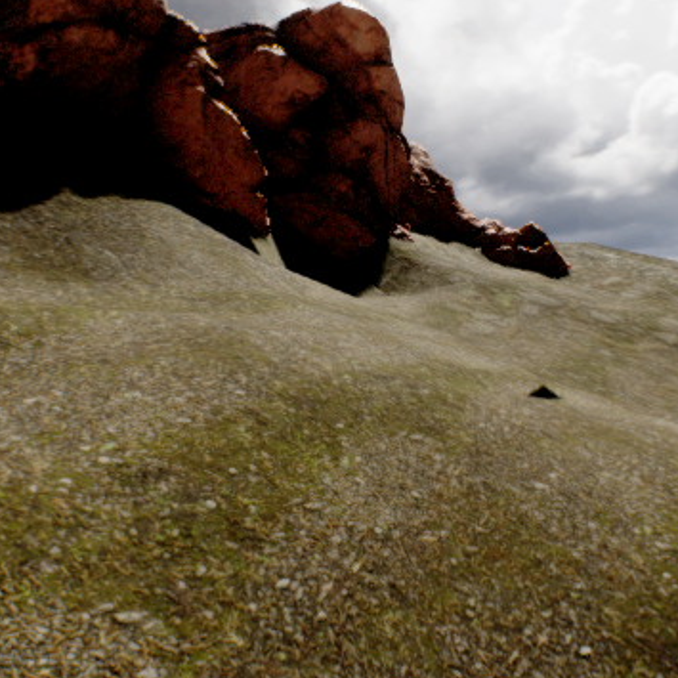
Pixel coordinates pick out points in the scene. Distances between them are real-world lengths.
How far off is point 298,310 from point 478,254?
1388cm

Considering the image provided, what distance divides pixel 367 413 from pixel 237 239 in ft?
24.9

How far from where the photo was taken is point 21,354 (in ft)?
19.1

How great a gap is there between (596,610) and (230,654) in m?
2.58

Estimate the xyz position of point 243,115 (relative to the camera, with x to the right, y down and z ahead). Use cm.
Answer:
(-306, -732, 1947)

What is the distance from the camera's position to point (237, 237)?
12706 mm

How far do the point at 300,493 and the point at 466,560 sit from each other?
51.3 inches

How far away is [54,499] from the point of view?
13.2 ft

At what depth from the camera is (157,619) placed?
3.57 meters

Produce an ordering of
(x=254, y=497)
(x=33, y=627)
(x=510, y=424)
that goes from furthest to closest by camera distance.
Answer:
(x=510, y=424), (x=254, y=497), (x=33, y=627)

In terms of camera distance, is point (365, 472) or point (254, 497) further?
point (365, 472)

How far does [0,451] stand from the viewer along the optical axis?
14.1 feet

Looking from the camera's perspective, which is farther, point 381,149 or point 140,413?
point 381,149

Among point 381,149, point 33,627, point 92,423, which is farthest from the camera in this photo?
point 381,149

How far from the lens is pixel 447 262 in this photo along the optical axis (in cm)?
1844

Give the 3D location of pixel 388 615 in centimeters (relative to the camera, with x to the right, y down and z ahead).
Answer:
(33, 170, 403)

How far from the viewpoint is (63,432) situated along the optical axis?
471 centimetres

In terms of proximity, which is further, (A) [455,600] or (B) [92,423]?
(B) [92,423]

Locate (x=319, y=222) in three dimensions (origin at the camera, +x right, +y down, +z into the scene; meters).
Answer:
(-0.50, -3.43, 17.48)

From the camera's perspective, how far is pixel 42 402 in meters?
5.01

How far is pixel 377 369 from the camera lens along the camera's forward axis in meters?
7.01

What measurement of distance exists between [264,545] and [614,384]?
939 cm

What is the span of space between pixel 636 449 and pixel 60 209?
330 inches
